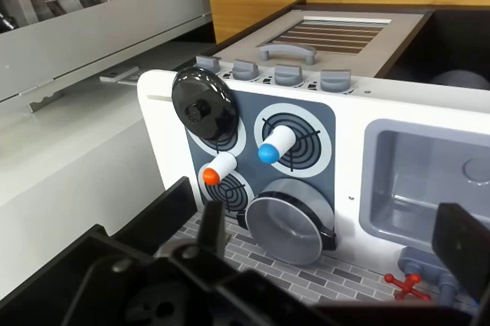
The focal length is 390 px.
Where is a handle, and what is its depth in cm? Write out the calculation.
Position in the image: (295, 49)
Edges: (259, 50), (315, 55)
Size in pixels = sqrt((315 - 259)^2 + (55 - 50)^2) = 56 px
Actual size ≈ 9.4 cm
Distance from the camera = focal length * actual size / size in pixels = 390 * 9.4 / 56 = 65.5 cm
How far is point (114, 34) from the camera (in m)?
1.00
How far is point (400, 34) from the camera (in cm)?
69.5
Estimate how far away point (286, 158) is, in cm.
56.5
